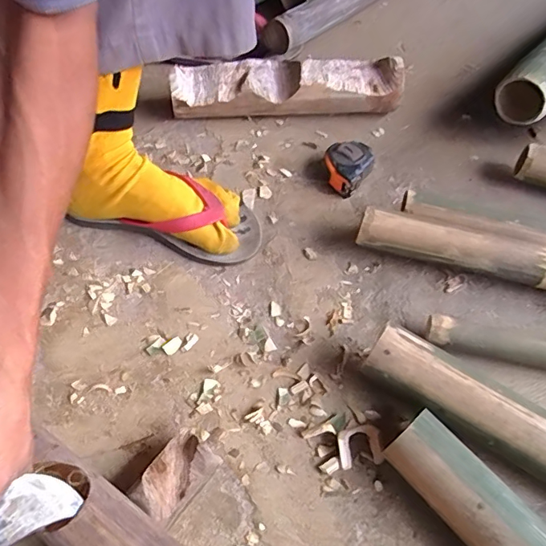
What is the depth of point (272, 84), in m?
0.65
